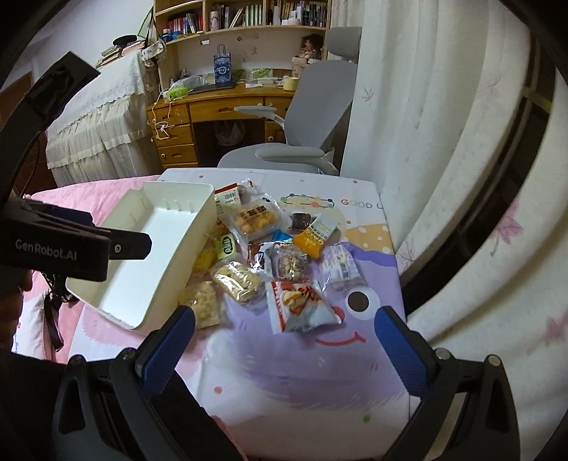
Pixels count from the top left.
**Question:** camera-to-spot at pixel <330, 150> minus camera-to-spot at pixel <249, 214> (centimeters)? Answer in JSON.
**Answer:** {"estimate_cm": 37.2}

**Question:** Range to the spot at pixel <455, 216> (centimeters)? Answer in JSON.
**Answer:** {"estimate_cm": 23.6}

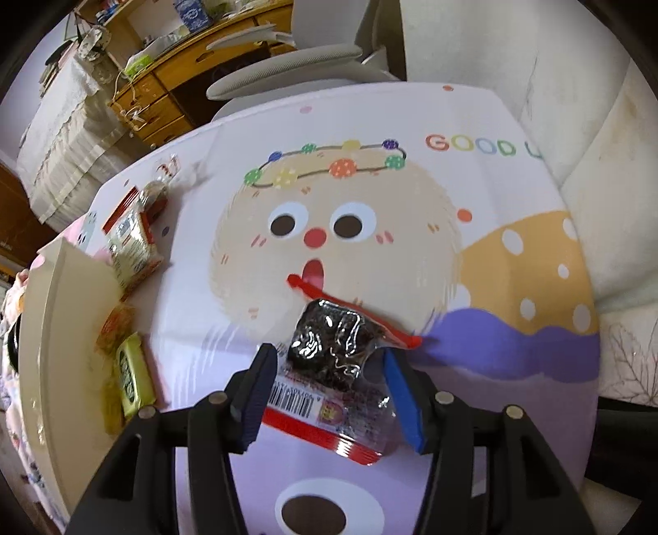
**Question:** camera-to-spot at pixel <221, 138> minus camera-to-spot at pixel <527, 152> (centimeters)? Answer in JSON.
**Answer:** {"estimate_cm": 8.4}

**Question:** Range to the spot at pixel <237, 449> (centimeters)? Answer in JSON.
**Answer:** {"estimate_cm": 6.4}

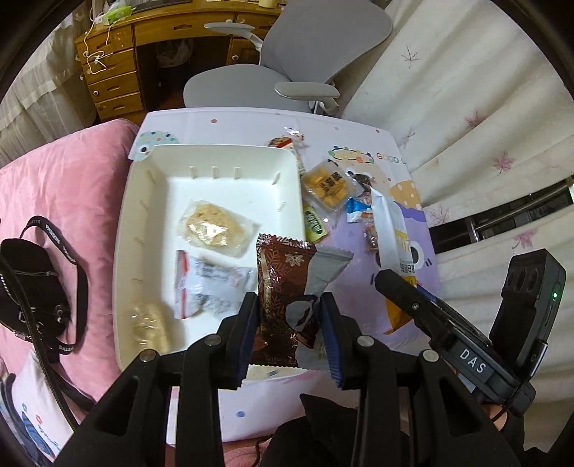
**Question:** Range to the spot at pixel <439, 332> (centimeters)? Answer in JSON.
**Answer:** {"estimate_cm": 10.0}

